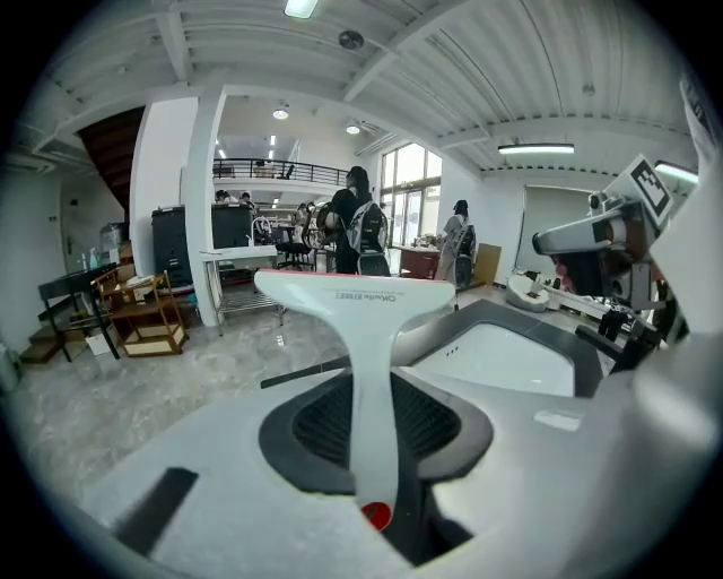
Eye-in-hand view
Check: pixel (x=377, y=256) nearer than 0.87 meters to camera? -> No.
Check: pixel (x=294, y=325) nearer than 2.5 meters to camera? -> Yes.
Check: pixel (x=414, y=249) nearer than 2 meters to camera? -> No.
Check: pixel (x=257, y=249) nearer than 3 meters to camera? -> Yes.
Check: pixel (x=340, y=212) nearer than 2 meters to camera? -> Yes.
